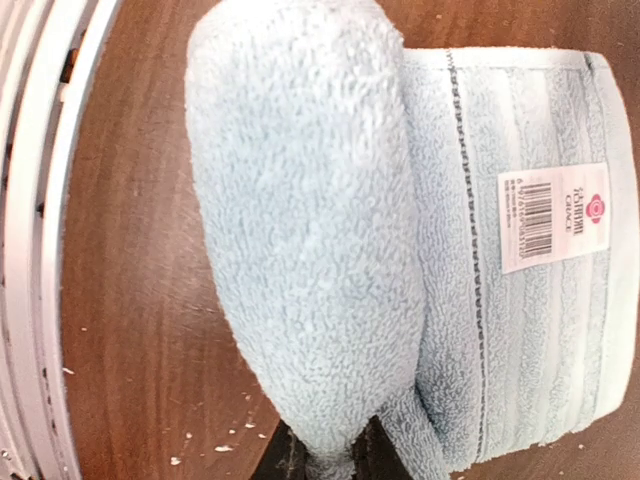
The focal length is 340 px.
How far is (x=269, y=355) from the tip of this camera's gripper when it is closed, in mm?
41

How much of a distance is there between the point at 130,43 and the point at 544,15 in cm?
15.4

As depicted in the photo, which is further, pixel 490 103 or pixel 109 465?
pixel 109 465

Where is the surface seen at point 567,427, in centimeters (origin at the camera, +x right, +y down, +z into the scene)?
(10.6, 8.3, 10.6)

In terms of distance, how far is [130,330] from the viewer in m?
0.117

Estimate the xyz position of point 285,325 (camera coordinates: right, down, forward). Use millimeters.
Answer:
(-8, 17, 64)

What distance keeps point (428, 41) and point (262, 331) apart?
9.8cm

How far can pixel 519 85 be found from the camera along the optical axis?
0.278 ft

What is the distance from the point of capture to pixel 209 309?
114 mm

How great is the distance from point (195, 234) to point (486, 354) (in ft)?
0.343

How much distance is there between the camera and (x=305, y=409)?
0.067 meters

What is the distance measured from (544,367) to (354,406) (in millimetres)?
82

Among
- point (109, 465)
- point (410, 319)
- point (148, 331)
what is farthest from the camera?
point (109, 465)

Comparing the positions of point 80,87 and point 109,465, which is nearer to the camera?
point 80,87

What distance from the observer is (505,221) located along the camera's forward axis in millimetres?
91

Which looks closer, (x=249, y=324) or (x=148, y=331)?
(x=249, y=324)

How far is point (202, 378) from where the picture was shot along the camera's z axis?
12.0 cm

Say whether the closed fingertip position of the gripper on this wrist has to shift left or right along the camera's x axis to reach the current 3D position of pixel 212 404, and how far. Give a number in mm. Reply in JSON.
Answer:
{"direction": "left", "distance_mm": 48}

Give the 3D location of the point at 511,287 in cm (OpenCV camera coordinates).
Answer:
(5.9, 1.6, 9.5)

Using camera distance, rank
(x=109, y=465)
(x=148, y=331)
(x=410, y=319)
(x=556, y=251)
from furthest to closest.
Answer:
(x=109, y=465)
(x=148, y=331)
(x=556, y=251)
(x=410, y=319)

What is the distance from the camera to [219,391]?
4.76 inches

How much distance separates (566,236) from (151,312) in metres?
0.150

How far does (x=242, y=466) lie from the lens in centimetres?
13.0

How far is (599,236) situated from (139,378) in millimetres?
188

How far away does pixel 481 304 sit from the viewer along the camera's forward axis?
0.312 feet

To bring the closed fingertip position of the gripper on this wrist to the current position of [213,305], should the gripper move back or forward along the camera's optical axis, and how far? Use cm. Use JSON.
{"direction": "forward", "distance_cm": 2.2}

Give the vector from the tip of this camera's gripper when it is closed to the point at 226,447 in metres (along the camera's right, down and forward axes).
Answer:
(-0.046, 0.039, 0.035)
